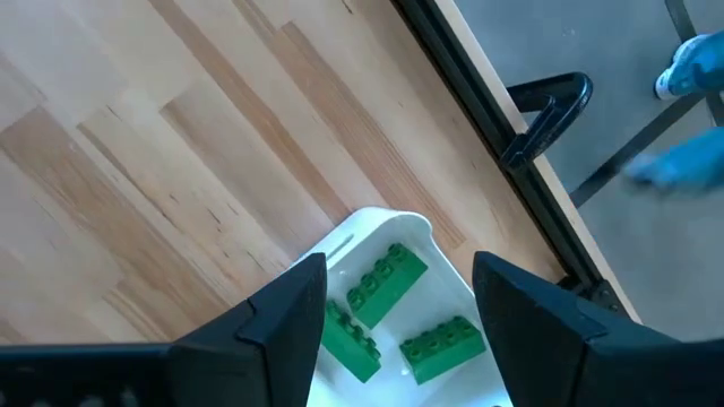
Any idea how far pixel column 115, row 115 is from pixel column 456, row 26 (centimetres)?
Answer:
As the crow flies, pixel column 115, row 115 to pixel column 456, row 26 is 25.6 centimetres.
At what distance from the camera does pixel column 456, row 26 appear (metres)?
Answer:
Pixel column 456, row 26 lies at roughly 0.282 metres from the camera.
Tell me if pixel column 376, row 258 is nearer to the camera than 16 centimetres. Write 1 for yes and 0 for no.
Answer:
0
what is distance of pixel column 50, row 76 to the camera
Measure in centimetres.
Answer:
The distance from the camera to pixel column 50, row 76 is 23.8 centimetres.
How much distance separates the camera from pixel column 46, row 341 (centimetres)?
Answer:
Pixel column 46, row 341 is at a depth of 26.0 centimetres.
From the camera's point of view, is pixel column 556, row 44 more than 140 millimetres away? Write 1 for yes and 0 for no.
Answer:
1
